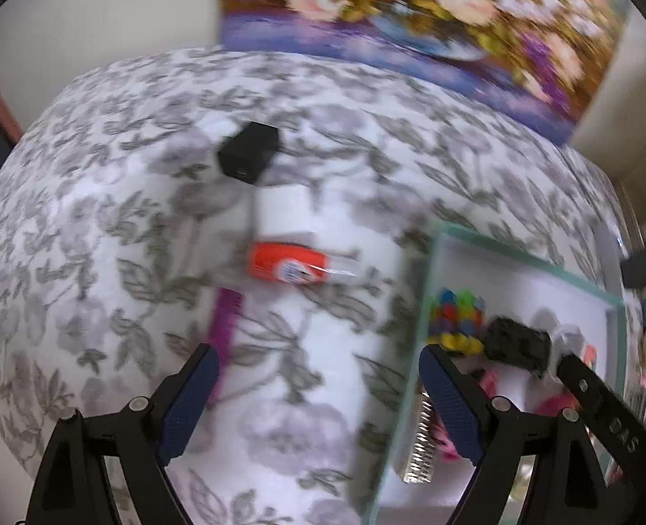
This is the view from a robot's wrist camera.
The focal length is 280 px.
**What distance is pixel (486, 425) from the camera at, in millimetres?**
60 mm

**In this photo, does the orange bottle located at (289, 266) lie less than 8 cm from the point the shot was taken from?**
No

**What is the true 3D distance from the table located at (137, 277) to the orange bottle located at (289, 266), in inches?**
5.2 in

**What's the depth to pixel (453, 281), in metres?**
0.203 m

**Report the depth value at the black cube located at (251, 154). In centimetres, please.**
20.8 cm

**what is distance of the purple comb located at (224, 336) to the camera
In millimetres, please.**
174 mm

